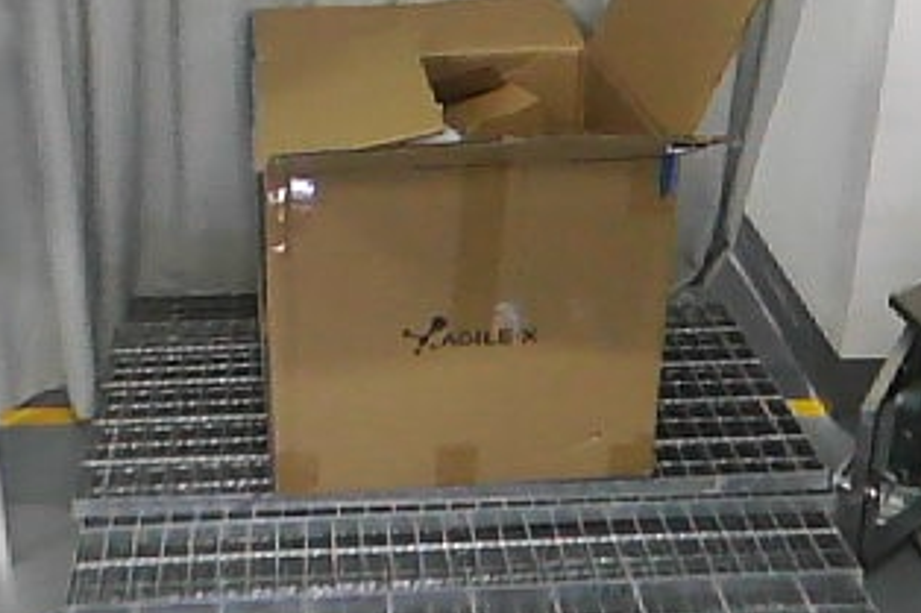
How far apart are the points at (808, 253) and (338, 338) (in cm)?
110.8
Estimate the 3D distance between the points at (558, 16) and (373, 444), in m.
0.804
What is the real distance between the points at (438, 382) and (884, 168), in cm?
87.7
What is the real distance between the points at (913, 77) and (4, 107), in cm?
137.9
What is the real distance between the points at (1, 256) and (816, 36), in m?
1.382
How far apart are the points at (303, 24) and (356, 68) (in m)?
0.293
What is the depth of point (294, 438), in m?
1.793
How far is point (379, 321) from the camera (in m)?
1.744
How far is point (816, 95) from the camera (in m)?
2.442
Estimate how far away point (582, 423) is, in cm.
181.0
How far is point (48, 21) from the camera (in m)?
2.089
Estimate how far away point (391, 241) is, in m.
1.697
